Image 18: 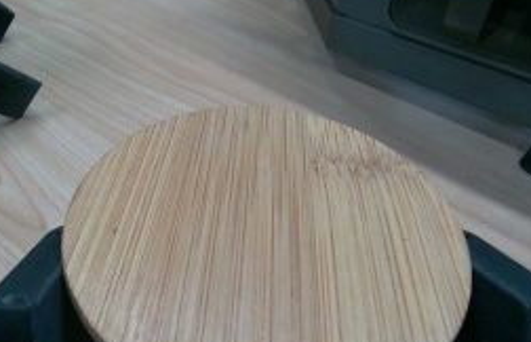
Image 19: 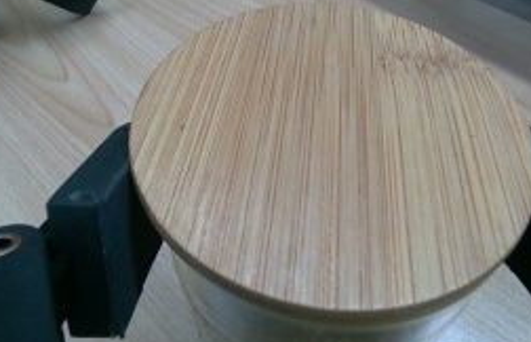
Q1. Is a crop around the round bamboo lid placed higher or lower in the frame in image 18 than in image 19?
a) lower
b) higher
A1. a

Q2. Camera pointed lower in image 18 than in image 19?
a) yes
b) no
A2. b

